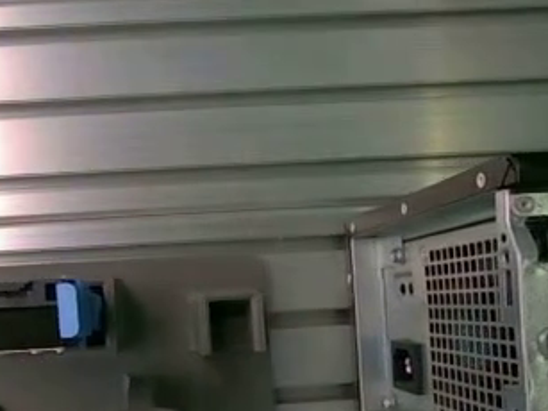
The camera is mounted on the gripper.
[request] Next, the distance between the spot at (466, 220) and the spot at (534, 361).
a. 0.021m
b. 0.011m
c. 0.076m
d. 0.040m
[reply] c
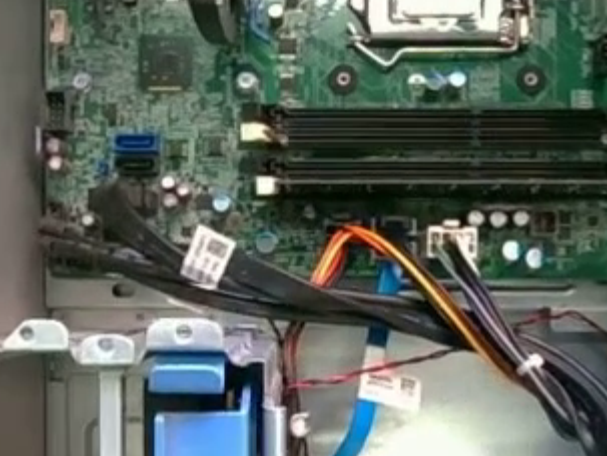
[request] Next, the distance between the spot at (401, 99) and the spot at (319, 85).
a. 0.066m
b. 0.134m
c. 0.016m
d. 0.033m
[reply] d
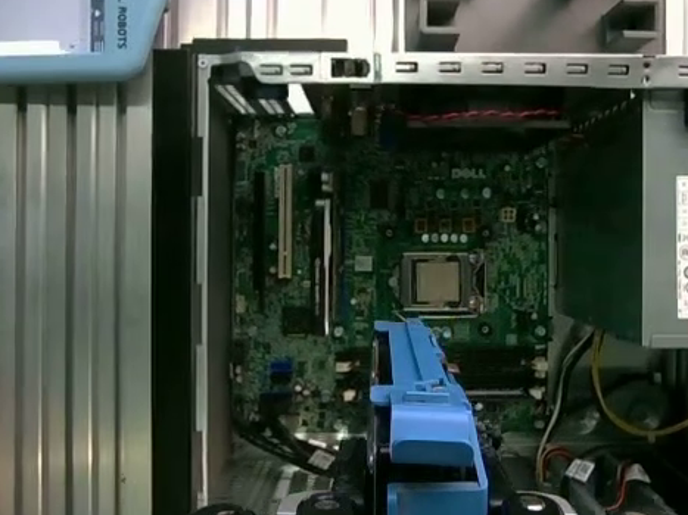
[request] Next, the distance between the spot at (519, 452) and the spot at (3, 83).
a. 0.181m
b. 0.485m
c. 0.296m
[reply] b
